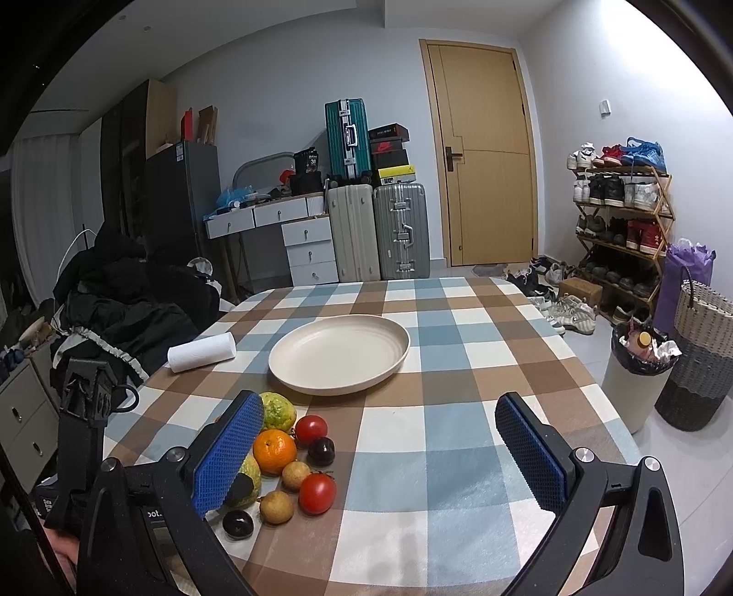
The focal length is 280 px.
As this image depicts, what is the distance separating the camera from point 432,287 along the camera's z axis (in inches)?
26.27

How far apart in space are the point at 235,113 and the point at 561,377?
119.73 inches

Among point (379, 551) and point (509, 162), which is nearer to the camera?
point (379, 551)

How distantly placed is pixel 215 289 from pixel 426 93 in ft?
7.654

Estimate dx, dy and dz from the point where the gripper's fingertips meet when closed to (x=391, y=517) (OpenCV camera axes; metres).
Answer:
(0.009, 0.124, 0.055)

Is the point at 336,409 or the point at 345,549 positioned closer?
the point at 345,549

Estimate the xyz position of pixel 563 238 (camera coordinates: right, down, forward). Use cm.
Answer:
(165.0, -70.8, 206.3)

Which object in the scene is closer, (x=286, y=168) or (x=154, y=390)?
(x=154, y=390)

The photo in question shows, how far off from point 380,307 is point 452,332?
0.607ft

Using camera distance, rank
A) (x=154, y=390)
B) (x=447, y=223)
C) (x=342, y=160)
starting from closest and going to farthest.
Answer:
(x=154, y=390) < (x=342, y=160) < (x=447, y=223)

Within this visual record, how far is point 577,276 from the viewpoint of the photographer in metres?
1.559

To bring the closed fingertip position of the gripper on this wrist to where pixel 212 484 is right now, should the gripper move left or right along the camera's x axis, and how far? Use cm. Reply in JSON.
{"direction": "left", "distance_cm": 5.2}

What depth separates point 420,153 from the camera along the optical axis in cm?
212.8

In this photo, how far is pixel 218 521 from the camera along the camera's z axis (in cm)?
17.0

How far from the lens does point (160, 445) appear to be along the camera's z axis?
0.820ft

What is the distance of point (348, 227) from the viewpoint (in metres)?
1.945

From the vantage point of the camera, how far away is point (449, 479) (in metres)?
0.213

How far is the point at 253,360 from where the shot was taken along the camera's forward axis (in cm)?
43.8

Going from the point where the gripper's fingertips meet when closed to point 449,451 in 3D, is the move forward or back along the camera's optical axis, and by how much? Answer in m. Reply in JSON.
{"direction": "forward", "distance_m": 0.114}

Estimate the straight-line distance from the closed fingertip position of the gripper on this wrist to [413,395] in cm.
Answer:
21.0

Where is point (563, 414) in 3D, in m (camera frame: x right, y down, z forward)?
(0.206, 0.109, 0.252)

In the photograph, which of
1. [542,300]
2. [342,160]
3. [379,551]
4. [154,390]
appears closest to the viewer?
[379,551]

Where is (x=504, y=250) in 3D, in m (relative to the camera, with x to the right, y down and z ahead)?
(1.216, -0.646, 2.492)

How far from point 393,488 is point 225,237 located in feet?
8.302

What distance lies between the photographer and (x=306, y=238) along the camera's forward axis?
1.985m

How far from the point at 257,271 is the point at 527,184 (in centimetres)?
270.8

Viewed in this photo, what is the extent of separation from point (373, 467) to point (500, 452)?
0.122 m
